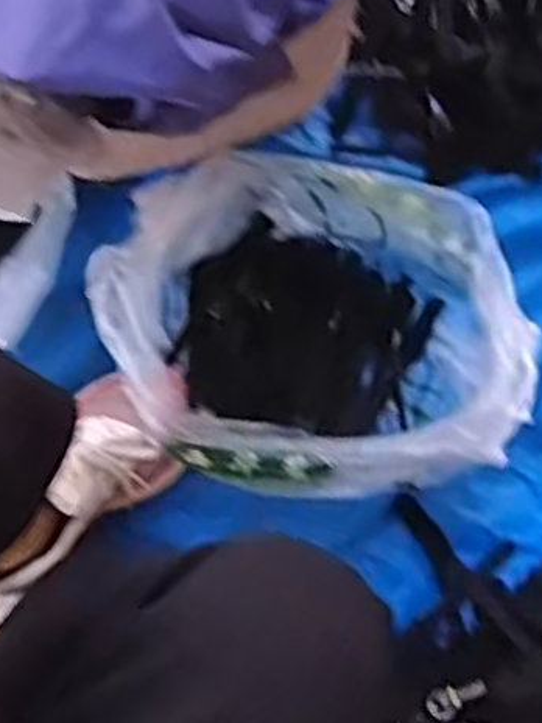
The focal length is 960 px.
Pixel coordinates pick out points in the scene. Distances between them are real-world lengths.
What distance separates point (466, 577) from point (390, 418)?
0.426ft

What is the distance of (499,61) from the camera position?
2.655 ft

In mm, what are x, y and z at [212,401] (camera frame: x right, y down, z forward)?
(-48, 31, 797)

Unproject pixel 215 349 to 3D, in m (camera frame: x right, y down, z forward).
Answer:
(-0.046, -0.011, 0.794)

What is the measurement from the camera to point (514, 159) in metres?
0.833

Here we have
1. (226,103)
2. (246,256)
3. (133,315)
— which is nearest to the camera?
(226,103)

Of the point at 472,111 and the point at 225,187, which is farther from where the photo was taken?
the point at 472,111

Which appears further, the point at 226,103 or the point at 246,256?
the point at 246,256

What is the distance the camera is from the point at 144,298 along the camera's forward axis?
708mm

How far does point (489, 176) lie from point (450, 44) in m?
0.122

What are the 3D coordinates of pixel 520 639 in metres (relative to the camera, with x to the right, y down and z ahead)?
(0.181, 0.198, 0.744)

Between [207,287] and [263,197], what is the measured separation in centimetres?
9.2

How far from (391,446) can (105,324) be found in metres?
0.223

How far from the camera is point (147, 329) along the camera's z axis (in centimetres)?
70.9

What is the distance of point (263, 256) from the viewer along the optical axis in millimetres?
772

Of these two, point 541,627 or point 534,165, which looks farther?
point 534,165

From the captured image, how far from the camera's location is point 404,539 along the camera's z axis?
0.780m

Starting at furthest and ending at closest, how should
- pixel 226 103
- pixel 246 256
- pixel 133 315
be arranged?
pixel 246 256 → pixel 133 315 → pixel 226 103

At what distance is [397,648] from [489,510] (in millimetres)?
126

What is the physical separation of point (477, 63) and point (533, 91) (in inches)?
2.11

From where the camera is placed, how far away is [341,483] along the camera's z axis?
0.711 metres

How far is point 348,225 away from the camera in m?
0.747

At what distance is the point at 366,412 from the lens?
0.789 meters
